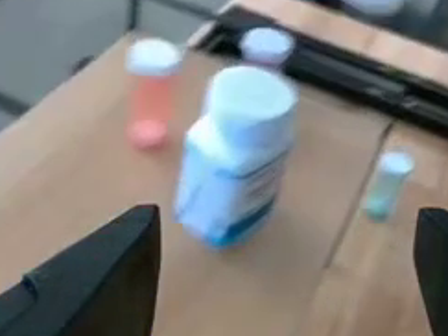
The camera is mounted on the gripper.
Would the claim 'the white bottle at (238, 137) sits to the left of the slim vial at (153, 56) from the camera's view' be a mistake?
yes
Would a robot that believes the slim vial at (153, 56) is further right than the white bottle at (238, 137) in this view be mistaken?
yes
